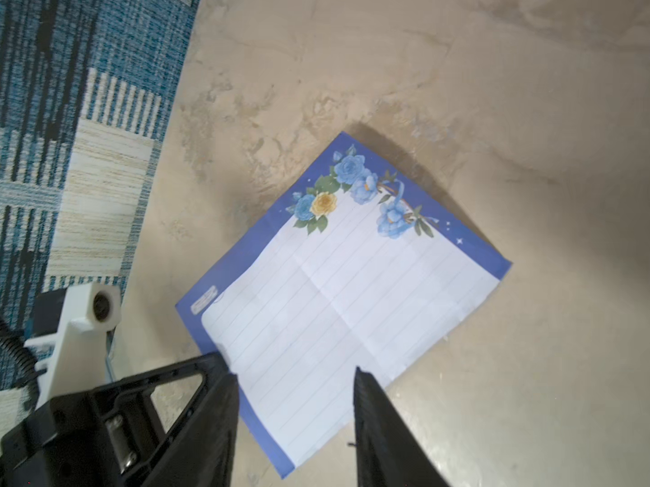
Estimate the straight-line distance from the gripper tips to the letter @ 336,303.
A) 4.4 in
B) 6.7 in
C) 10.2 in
A

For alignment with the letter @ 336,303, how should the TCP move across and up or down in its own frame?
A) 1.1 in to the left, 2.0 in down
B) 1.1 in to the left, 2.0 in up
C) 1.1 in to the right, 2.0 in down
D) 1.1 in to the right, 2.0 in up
C

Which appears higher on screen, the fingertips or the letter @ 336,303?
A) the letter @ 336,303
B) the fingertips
A

